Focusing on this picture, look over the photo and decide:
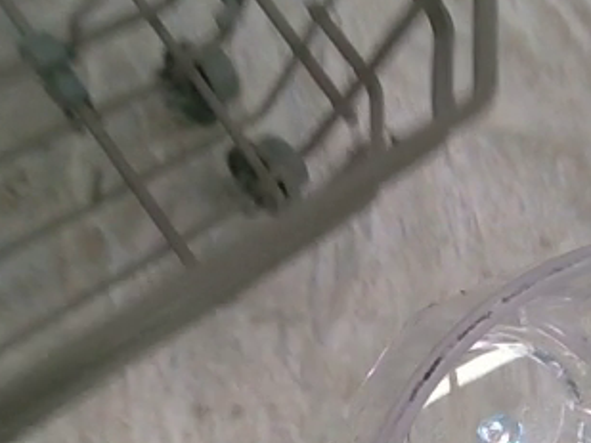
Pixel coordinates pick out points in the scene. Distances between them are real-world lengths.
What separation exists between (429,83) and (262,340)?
156mm

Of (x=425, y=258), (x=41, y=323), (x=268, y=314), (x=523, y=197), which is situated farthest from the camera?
(x=523, y=197)

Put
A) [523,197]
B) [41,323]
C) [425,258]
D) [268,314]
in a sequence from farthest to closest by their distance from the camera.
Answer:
1. [523,197]
2. [425,258]
3. [268,314]
4. [41,323]

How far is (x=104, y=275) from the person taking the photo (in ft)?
0.93

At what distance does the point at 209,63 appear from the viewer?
294mm

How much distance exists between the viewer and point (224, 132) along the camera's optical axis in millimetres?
319

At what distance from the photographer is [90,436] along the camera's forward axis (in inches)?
10.28

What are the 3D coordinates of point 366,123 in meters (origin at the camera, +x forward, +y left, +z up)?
(0.346, -0.033, 0.045)

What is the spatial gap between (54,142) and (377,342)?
151 millimetres

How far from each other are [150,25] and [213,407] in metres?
0.17

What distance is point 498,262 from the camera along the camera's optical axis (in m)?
0.34

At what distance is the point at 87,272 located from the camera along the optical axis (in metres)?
0.28

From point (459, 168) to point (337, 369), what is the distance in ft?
0.39

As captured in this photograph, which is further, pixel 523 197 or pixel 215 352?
pixel 523 197

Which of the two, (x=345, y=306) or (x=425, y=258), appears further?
(x=425, y=258)

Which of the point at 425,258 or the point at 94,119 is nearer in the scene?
the point at 94,119

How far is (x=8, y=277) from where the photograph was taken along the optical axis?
27.3 cm

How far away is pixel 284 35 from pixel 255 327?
0.14m

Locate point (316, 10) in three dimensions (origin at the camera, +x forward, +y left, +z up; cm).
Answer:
(35.4, -1.0, 9.9)

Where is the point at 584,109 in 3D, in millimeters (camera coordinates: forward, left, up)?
(397, -157, 61)

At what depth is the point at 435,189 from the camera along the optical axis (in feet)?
1.14

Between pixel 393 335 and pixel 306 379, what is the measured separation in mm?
43

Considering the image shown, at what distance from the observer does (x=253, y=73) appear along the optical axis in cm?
33.8
